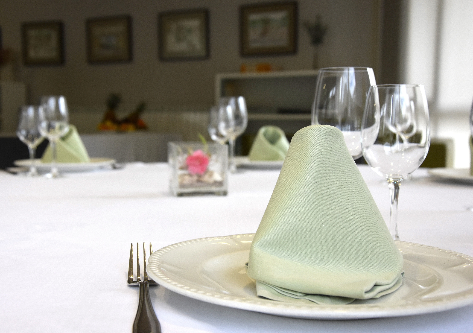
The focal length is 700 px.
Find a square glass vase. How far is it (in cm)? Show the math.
Position in the image: (197, 168)
Endpoints: (167, 162), (227, 173)
Size in the image = √((227 − 167)² + (173 − 162)²) = 61 px
Actual size ≈ 11.5 cm
Distance = focal length × actual size ÷ size in the image = 700 × 11.5 ÷ 61 = 132.0 cm
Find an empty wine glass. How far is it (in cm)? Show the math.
Position in the image: (395, 135)
Endpoints: (392, 238), (398, 84)
Size in the image = √((398 − 392)² + (238 − 84)²) = 154 px
Actual size ≈ 21.1 cm
Distance = focal length × actual size ÷ size in the image = 700 × 21.1 ÷ 154 = 95.9 cm
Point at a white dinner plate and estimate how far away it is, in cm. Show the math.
Position in the image: (69, 166)
Endpoints: (14, 164), (115, 162)
Size in the image = √((115 − 14)² + (164 − 162)²) = 101 px
Actual size ≈ 23.5 cm
Distance = focal length × actual size ÷ size in the image = 700 × 23.5 ÷ 101 = 162.9 cm
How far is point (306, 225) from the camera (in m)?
0.83
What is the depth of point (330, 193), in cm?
84.0
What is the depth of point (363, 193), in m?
0.85
